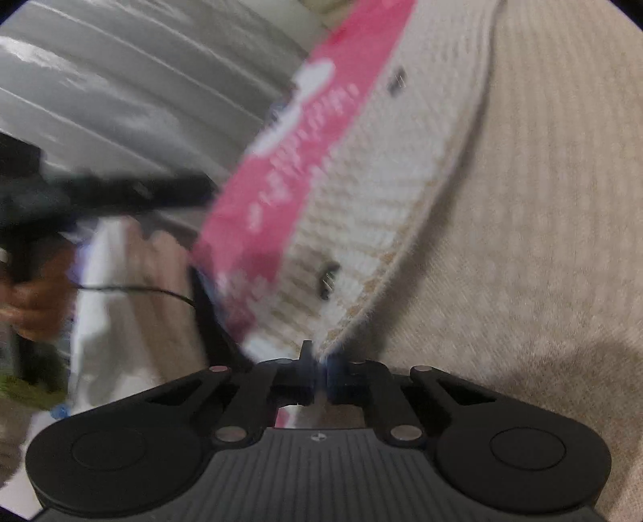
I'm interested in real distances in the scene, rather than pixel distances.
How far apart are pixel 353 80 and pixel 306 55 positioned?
111.3 centimetres

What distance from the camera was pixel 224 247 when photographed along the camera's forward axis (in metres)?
0.38

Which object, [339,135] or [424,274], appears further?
[339,135]

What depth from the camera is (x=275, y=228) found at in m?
0.30

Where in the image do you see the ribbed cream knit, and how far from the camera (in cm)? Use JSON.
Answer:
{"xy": [522, 200], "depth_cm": 14.1}

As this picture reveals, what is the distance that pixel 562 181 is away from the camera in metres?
0.12

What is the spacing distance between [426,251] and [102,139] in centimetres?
123.7

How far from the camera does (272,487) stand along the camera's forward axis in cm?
4.1

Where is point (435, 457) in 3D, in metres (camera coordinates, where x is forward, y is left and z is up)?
(0.048, -0.023, -0.035)

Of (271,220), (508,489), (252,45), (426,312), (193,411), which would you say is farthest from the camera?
(252,45)

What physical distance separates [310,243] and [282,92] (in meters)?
1.18

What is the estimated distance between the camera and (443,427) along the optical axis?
61 mm

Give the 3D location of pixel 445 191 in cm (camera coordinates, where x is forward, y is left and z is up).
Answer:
(18.1, -8.4, 5.7)

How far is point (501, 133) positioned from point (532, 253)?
0.09 metres

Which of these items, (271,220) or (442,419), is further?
(271,220)

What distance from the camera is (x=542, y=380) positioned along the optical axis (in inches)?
4.16

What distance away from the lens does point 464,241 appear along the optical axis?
0.16 metres

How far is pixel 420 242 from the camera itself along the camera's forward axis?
184 millimetres

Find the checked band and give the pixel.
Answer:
(361,200)
